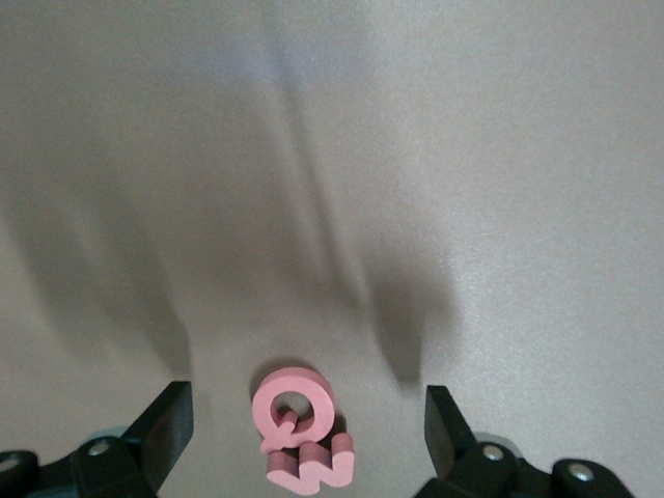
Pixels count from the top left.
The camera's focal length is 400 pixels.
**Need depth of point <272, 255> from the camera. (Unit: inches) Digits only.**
6

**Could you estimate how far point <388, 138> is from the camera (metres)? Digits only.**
0.14

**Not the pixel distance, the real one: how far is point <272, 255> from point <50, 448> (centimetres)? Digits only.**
13

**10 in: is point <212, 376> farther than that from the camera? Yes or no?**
No.

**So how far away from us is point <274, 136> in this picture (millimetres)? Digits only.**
140

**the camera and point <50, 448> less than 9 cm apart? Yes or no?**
No.

